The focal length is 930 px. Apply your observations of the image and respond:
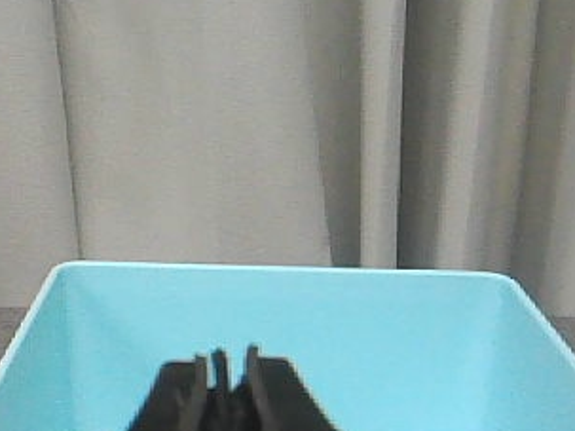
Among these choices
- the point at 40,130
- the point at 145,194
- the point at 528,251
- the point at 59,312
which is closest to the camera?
the point at 59,312

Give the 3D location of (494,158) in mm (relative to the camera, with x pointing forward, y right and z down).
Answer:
(703, 153, -42)

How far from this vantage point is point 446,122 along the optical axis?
68.5 cm

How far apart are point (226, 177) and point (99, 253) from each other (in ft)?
0.37

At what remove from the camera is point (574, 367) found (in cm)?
39.2

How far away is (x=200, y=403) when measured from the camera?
0.350 ft

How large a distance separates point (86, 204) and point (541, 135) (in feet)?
1.12

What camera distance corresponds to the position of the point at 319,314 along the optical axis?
49.0 centimetres

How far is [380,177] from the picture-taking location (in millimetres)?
673

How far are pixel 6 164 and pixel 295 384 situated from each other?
0.56 metres

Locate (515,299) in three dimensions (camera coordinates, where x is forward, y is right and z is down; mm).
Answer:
(464, 110, 41)

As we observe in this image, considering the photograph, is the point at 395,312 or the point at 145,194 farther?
the point at 145,194

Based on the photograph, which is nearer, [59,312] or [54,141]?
[59,312]

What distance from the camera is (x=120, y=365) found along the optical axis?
49.9 cm

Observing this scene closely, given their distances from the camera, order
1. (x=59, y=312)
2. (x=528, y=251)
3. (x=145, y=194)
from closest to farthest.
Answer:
(x=59, y=312), (x=145, y=194), (x=528, y=251)

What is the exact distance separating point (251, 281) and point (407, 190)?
0.26 meters

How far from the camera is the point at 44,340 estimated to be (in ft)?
1.41

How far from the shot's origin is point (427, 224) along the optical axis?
71.5 cm

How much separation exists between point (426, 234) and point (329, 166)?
0.10 m

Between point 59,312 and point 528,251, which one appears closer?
point 59,312

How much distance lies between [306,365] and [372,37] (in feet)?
0.82

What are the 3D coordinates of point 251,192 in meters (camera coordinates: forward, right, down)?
(0.660, -0.026, -0.016)

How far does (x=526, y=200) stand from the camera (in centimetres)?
72.8
